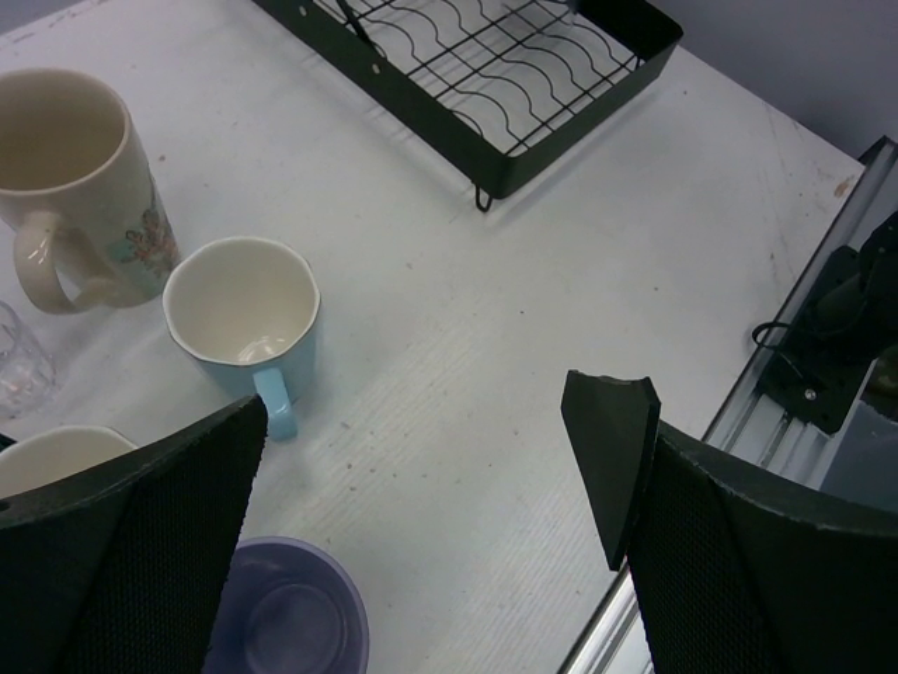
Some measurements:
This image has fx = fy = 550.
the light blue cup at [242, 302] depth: 347 millimeters.
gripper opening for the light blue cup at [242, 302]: 97 millimeters.
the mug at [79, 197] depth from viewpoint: 292 millimeters.
